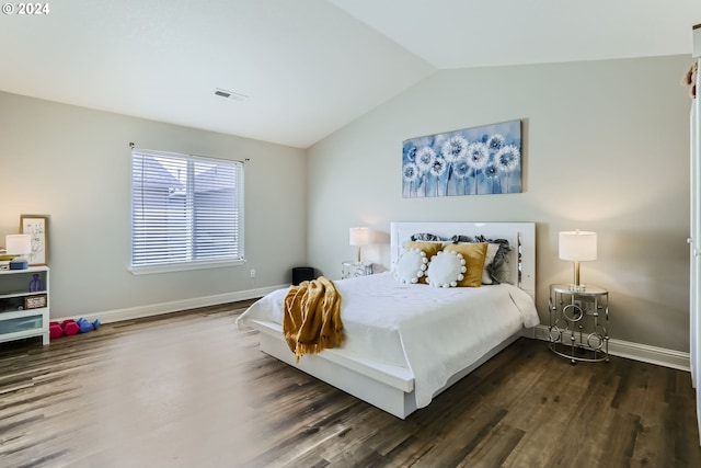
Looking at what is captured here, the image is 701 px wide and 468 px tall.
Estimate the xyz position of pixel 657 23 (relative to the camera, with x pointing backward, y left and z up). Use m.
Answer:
(-2.38, -2.11, 1.44)

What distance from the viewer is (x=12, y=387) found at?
8.20 ft

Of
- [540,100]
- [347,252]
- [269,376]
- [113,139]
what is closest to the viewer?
[269,376]

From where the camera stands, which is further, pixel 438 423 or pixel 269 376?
pixel 269 376

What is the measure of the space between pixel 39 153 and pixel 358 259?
3897mm

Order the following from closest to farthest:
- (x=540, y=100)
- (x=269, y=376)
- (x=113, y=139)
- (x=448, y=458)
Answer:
(x=448, y=458) < (x=269, y=376) < (x=540, y=100) < (x=113, y=139)

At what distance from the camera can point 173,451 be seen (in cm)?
181

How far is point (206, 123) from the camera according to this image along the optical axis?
15.3 ft

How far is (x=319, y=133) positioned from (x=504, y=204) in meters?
3.06

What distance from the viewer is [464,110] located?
13.2ft

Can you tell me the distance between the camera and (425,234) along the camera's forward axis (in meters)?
4.27

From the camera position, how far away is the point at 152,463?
1714 mm

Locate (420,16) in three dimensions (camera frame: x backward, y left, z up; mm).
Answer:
(-2883, -578, 1803)

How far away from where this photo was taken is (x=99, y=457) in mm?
1754

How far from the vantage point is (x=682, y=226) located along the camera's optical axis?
282cm

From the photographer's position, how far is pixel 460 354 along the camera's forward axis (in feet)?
7.70

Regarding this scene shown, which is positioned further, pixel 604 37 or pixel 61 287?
pixel 61 287

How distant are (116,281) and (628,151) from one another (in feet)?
18.2

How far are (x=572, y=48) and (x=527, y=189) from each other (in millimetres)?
1290

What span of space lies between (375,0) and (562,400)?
3231 millimetres

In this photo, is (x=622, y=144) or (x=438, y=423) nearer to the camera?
(x=438, y=423)

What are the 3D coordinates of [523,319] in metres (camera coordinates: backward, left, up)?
(-3.23, -1.61, -0.80)

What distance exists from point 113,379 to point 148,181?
263 centimetres
